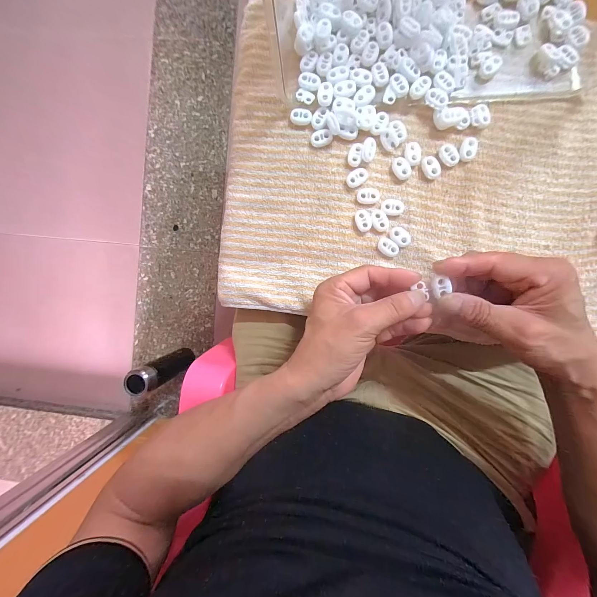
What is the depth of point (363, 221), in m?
0.28
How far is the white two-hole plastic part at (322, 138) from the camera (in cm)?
27.9
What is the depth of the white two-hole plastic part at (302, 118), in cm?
27.9
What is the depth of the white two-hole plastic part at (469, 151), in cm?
26.9
